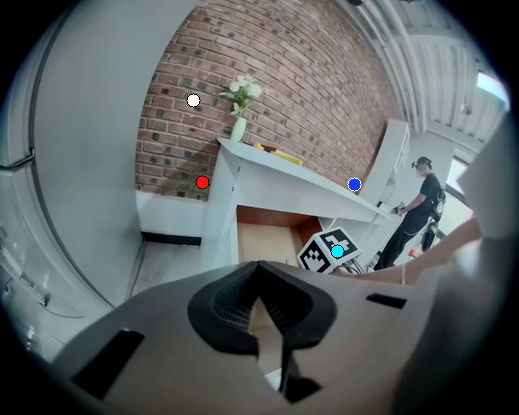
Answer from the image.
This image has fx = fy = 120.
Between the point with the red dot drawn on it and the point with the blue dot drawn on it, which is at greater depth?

the point with the blue dot drawn on it

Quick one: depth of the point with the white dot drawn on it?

43 centimetres

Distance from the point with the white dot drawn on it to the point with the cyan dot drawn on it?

76 centimetres

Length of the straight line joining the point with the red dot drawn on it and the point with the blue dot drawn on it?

165 centimetres

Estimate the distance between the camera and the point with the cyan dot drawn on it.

16 centimetres

